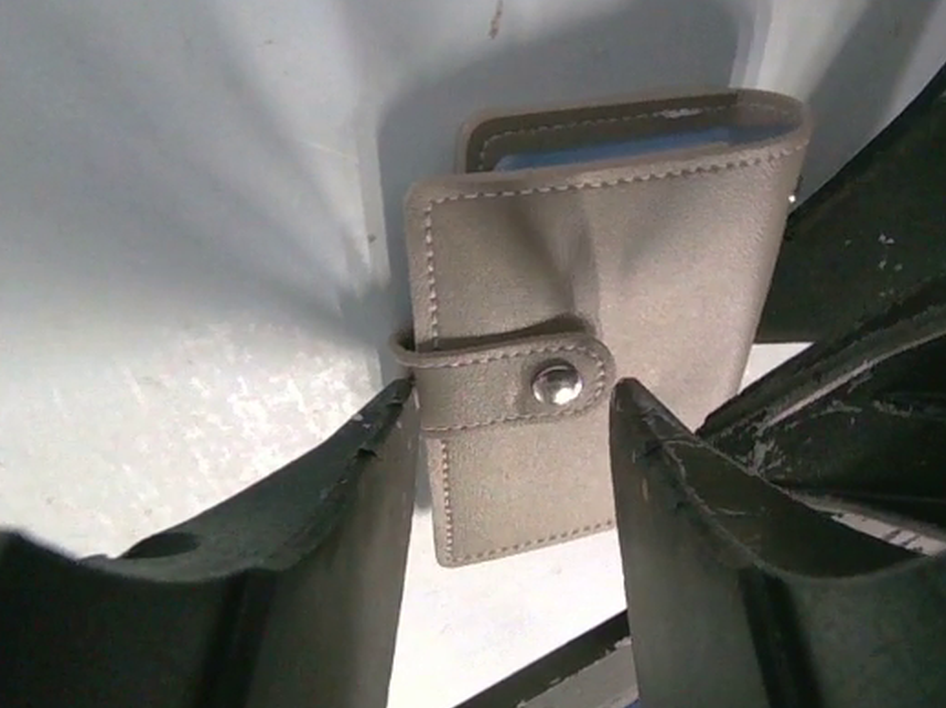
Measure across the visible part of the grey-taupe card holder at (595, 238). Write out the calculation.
Real size ≈ 7.4 cm
Edge pixels: (397, 349), (762, 305)
Size in pixels = sqrt((762 - 397)^2 + (349 - 305)^2) = 368 px
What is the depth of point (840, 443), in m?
0.137
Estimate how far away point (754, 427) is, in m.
0.140
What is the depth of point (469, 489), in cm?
16.6
